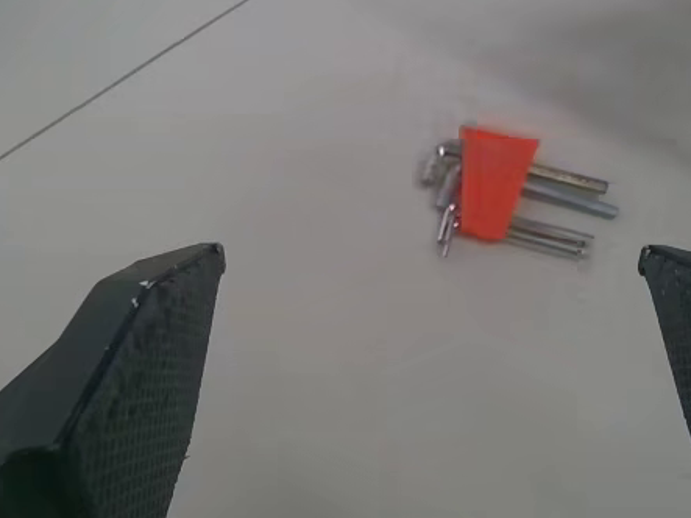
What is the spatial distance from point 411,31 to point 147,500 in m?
0.240

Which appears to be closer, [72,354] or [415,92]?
[72,354]

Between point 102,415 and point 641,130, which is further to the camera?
point 641,130

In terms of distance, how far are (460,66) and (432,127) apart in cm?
4.1

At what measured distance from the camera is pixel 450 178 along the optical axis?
21.6 cm

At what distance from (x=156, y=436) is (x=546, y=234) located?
16.0 centimetres

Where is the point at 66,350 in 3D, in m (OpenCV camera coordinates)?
(-0.029, 0.010, 0.067)

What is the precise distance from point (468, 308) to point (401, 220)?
38 mm

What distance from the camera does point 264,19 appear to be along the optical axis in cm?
27.2

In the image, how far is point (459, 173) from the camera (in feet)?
0.711

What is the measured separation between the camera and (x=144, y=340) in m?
0.072

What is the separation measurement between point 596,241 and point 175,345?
6.38 inches

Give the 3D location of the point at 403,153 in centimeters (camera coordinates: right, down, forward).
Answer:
(2.1, -3.8, 22.4)

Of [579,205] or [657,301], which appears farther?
[579,205]

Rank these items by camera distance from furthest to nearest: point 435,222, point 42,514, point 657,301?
point 435,222 > point 657,301 > point 42,514

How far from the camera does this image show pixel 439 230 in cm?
20.4

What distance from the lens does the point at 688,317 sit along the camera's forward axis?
8.6 cm

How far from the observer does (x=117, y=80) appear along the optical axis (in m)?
0.246

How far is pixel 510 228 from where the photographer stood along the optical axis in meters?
0.206

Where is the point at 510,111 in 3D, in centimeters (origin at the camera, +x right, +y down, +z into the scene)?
(6.6, -5.8, 23.9)

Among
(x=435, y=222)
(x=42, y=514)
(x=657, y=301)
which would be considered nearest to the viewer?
(x=42, y=514)

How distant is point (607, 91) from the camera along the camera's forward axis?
24.8cm

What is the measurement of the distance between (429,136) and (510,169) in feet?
0.111
